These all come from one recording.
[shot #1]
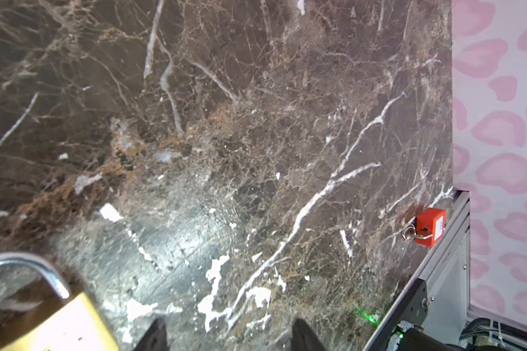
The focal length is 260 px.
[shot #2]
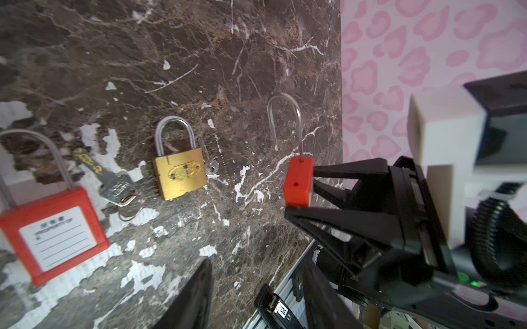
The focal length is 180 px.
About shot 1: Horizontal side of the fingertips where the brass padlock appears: left
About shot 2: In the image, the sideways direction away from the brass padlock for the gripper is right.
